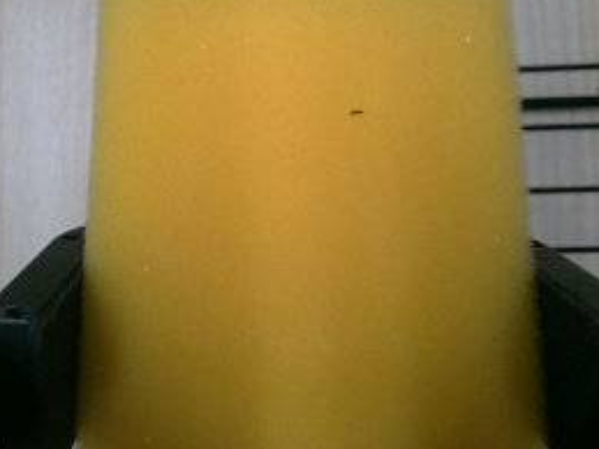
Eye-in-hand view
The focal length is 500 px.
Q1. What depth does the camera see the point at [324, 140] at, in inches?
A1. 2.7 inches

Q2. Estimate the distance between the camera and the point at [232, 123]. Report lengths in inches.
A2. 2.7 inches

Q3. What is the depth value of the point at [250, 403], in inches?
A3. 2.5 inches

Q4. Could you estimate how far the point at [139, 221] is from the camera, in inches?
A4. 2.6 inches

Q5. Could you estimate how far the point at [172, 174] is from the camera, in inches?
A5. 2.6 inches

Q6. Looking at this photo, what's the depth of the point at [274, 408], in inches?
A6. 2.5 inches

Q7. What's the camera's distance to the point at [389, 383], in inches?
A7. 2.6 inches

